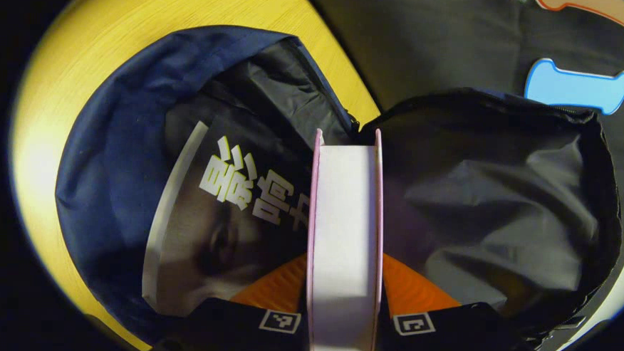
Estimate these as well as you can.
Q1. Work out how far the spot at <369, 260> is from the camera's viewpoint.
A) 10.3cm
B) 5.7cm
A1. A

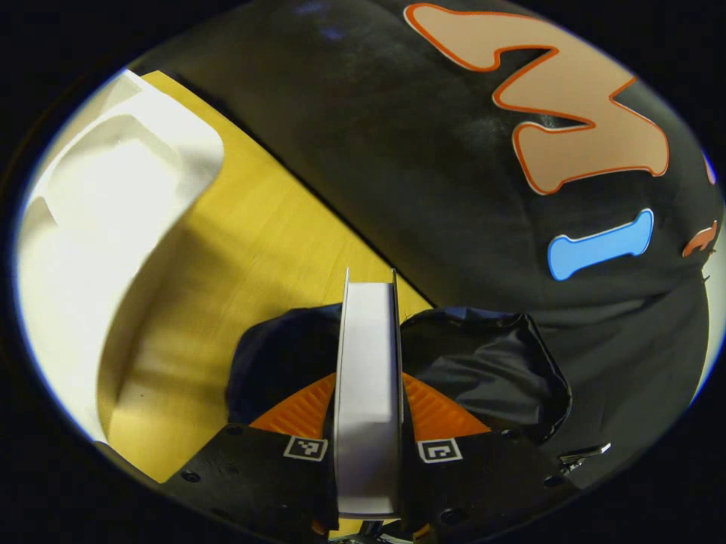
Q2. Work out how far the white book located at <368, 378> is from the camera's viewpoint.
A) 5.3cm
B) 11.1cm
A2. B

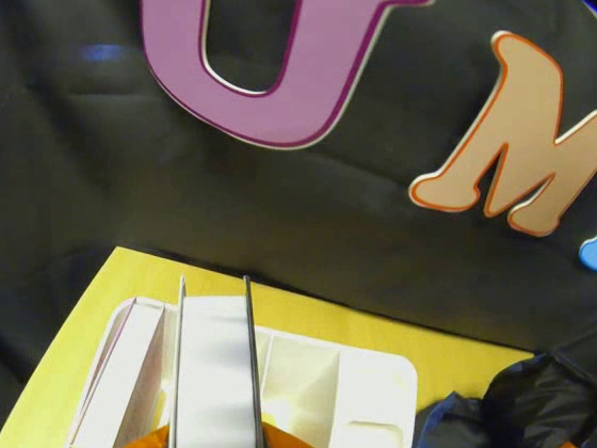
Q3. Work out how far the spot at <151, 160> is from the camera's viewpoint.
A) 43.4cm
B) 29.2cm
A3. A

